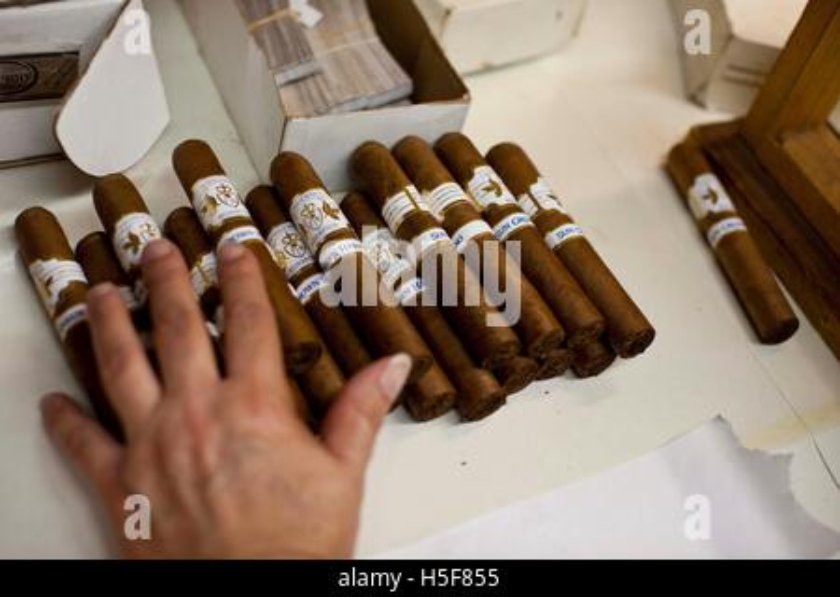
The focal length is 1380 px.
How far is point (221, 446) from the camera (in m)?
0.506
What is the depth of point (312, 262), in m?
0.613
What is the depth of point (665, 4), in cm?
83.4
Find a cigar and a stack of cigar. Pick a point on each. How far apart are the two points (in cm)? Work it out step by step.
Cigar: at (245, 234), depth ≈ 59.7 cm
Stack of cigar: at (370, 269), depth ≈ 60.2 cm
Gap in the image plane ≈ 5.6 cm
Depth gap = 60.2 − 59.7 = 0.5 cm
Distance = √(gap in the image plane² + depth gap²) = √(5.6² + 0.5²) = 5.6 cm
